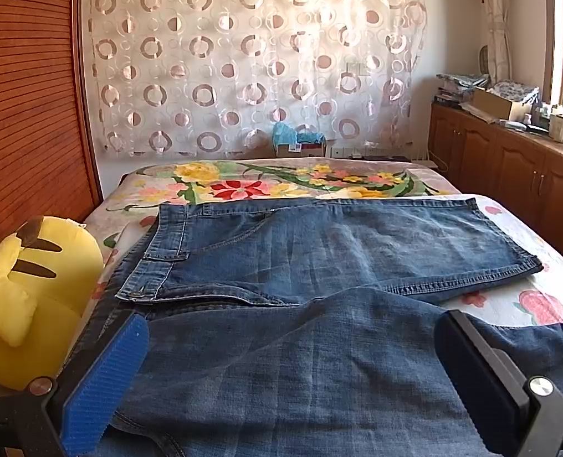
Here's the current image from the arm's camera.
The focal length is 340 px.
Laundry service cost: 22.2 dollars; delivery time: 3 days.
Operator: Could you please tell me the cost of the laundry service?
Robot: The laundry service costs 22.2 dollars.
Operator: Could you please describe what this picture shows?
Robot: A gripper's two jaws are held over a pair of blue jeans spread on a floral bed, with a yellow plush toy at the left and a circle-patterned curtain behind.
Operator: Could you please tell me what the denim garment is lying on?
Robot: The denim garment is lying on a bed with floral bedding.
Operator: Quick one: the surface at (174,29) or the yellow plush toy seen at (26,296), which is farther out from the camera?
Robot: The surface at (174,29).
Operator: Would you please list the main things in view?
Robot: Jeans, bed, yellow plush toy, patterned curtain, wooden cabinets, cardboard box, gripper jaws.
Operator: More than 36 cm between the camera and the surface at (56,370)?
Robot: Yes.
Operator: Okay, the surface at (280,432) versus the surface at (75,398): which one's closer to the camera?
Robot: The surface at (75,398).
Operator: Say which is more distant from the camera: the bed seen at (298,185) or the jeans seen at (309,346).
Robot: The bed.
